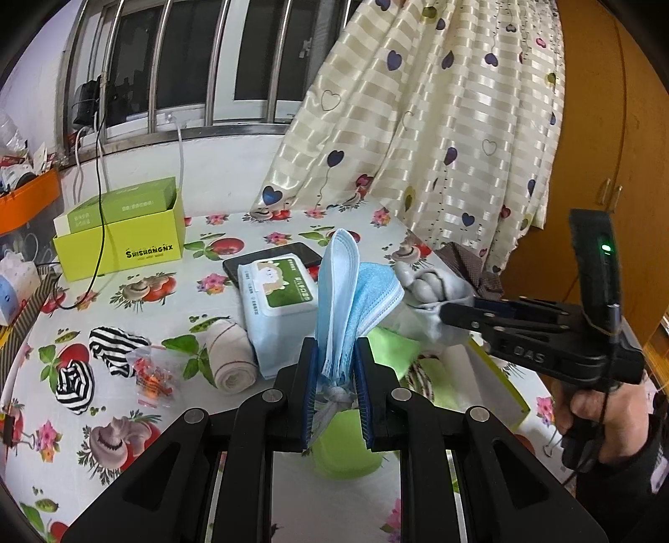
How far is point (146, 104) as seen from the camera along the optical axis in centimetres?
36.0

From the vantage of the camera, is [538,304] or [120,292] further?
[120,292]

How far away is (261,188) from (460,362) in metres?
0.528

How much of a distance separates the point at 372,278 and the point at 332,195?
20.86 inches

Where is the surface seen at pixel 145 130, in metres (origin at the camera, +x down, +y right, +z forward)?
(-0.337, -0.421, 0.389)

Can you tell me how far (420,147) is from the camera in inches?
23.33

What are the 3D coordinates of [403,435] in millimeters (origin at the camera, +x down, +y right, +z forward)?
(46, 21, 65)

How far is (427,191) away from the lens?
616 mm

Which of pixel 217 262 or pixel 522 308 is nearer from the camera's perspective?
pixel 522 308

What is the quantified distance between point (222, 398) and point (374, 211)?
50.4cm

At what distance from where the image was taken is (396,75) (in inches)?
16.30

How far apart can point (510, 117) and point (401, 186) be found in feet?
1.394

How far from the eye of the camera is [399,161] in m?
0.613

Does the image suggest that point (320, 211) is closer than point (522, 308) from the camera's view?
No

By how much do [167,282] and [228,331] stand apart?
0.644 feet

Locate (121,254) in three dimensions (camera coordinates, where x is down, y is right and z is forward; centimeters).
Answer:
(-4.6, -36.8, 33.4)

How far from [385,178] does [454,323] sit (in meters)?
0.528

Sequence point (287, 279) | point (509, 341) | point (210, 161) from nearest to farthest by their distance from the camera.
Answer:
point (509, 341) → point (287, 279) → point (210, 161)

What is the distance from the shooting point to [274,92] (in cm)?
44.3

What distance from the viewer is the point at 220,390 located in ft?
0.707

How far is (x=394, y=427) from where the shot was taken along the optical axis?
2.65 inches

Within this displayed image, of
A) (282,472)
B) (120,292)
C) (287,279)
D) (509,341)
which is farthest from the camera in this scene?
(120,292)

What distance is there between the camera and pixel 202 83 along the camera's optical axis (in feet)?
1.413
